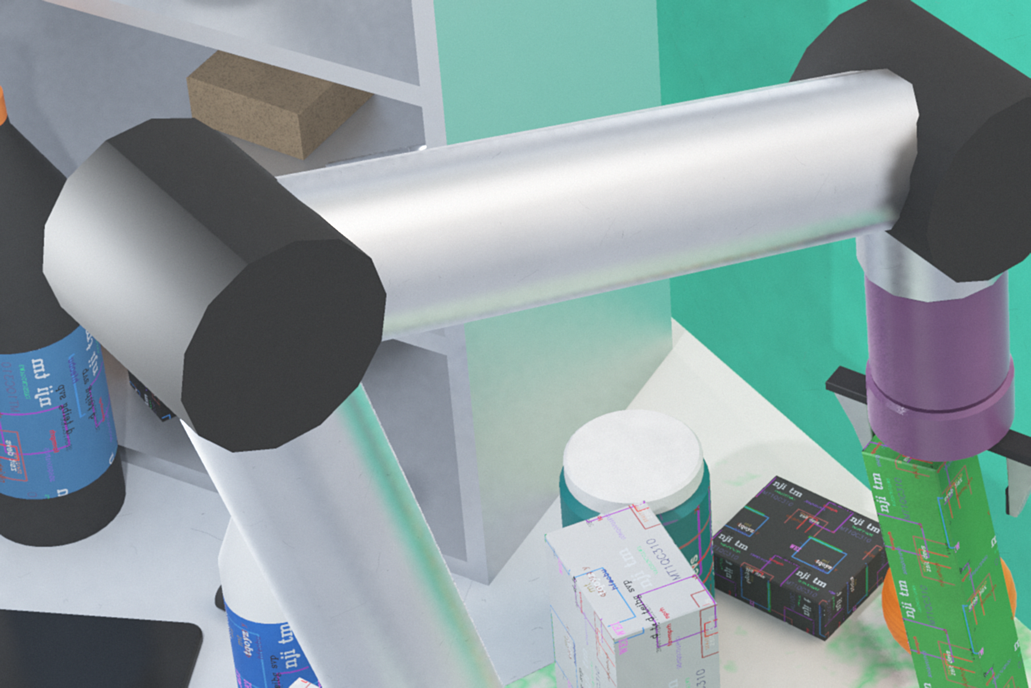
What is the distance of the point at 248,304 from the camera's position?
1440 millimetres

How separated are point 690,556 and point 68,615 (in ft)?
1.267

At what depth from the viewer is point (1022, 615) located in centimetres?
258.8

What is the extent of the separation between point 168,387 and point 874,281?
0.447 metres

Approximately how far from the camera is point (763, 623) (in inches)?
85.11

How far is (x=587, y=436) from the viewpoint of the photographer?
2.079 meters

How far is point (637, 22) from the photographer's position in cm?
216.8

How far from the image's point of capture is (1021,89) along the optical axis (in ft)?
5.522

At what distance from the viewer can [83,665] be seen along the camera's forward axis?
2.158m

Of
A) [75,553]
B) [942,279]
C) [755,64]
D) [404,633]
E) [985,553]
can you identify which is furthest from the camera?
[755,64]

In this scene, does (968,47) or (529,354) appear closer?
(968,47)

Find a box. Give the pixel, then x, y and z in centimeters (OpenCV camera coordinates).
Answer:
(800,557), at (16.7, 12.6, 216.0)

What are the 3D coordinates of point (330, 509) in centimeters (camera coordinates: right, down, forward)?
(-7.8, 7.0, 155.6)

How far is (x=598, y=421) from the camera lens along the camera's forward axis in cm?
208.8

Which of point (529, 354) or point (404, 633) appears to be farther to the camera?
point (529, 354)

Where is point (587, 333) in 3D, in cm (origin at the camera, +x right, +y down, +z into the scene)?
(4.4, -0.7, 222.8)

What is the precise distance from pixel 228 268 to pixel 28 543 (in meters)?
0.854

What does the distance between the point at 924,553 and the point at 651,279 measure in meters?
0.349
